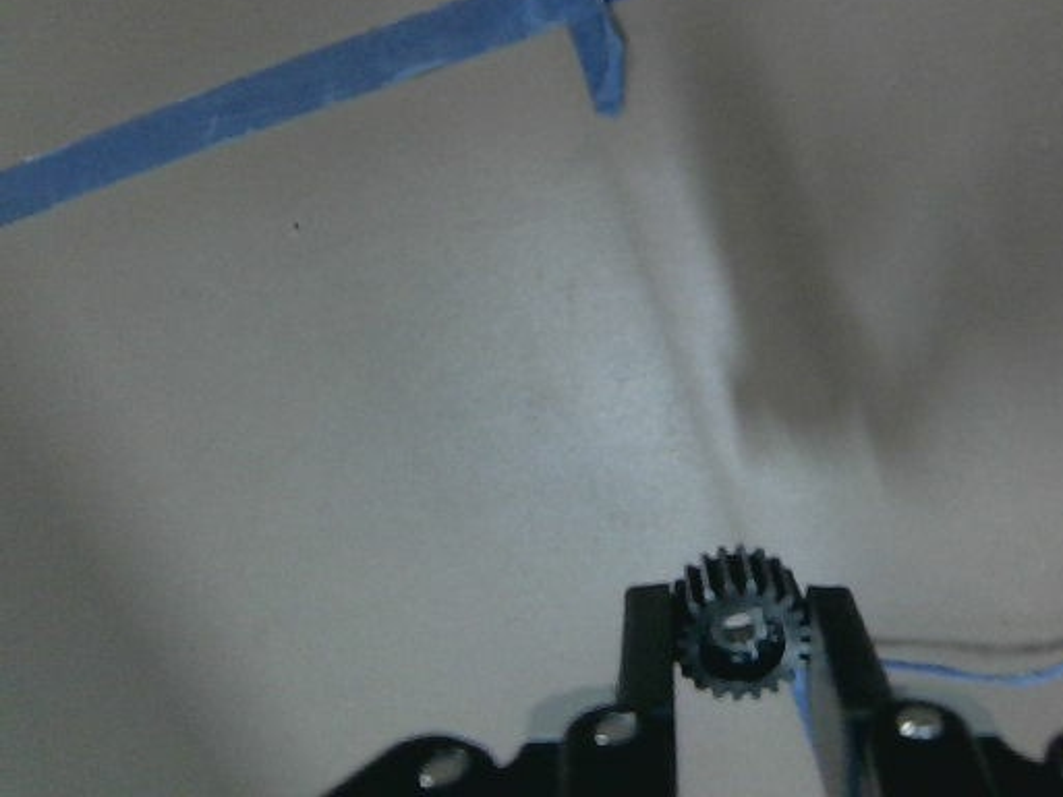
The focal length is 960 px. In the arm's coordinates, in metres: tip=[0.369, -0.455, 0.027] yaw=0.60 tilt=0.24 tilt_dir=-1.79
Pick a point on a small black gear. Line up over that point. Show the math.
Small black gear: pixel (742, 630)
Going straight down, the gripper lands at: (757, 538)
Gap right in the picture ≈ 0.002 m
Gap up in the picture ≈ 0.014 m (measured parallel to the ground, though from here the point appears below the landing spot)
Picture right, in the arm's axes = (cos(yaw), sin(yaw)) = (cos(0.60), sin(0.60)) = (0.825, 0.565)
Picture up, in the arm's axes = (-sin(yaw), cos(yaw)) = (-0.565, 0.825)
Move = gap right · picture right + gap up · picture up = 0.002 · (0.825, 0.565) + 0.014 · (-0.565, 0.825) = (-0.006, 0.013) m
New position = tip + move = (0.369, -0.455) + (-0.006, 0.013) = (0.363, -0.442) m
Distance to move = √((-0.006)² + 0.013²) = 0.014 m
Already lined up (within 0.02 m)? 0.014 < 0.02, so yes
